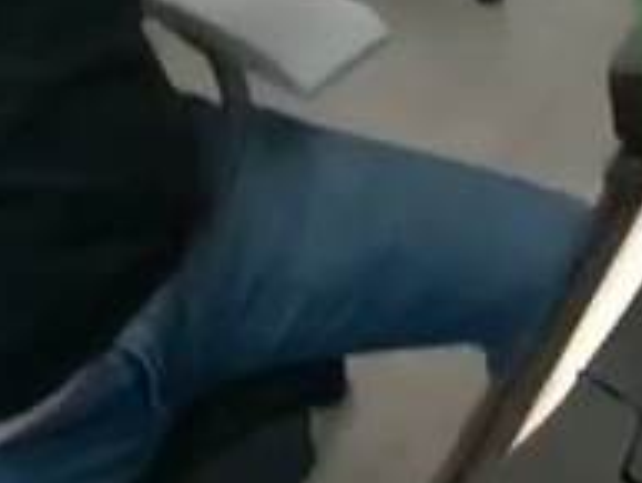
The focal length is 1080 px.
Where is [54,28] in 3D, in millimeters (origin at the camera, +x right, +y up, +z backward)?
(-131, 111, -597)

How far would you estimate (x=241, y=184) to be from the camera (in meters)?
0.727

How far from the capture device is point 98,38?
620 millimetres

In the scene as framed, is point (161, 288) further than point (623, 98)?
Yes

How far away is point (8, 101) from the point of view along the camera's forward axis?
58.8 cm

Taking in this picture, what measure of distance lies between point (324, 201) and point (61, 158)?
19.0 cm

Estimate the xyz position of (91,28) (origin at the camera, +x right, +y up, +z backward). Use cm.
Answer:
(-11.7, 11.5, -61.5)

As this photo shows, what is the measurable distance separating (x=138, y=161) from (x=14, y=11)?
0.110 meters

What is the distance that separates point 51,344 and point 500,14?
1.568m

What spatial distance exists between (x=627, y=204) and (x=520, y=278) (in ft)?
1.020

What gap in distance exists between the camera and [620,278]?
45.9 centimetres

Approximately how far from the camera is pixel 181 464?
714 mm

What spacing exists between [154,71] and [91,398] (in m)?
0.186

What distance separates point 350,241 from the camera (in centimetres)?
74.9

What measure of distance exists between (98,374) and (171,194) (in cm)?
10.7

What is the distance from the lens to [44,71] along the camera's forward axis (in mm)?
598

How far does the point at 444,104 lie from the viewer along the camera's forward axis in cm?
188.3

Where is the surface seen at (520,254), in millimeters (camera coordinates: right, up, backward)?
(147, -11, -798)

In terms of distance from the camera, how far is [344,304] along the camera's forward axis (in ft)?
2.470
